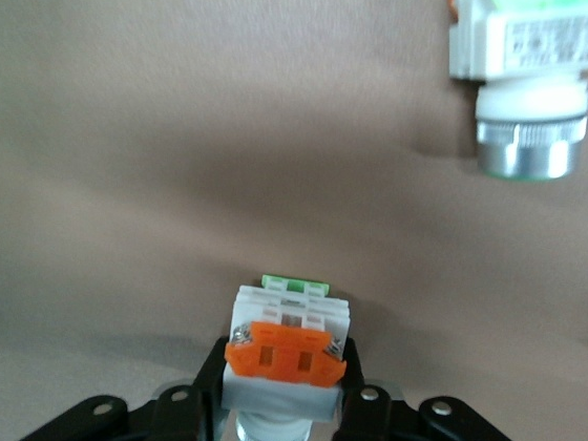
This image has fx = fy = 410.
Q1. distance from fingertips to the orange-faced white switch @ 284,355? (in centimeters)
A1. 5.0 cm

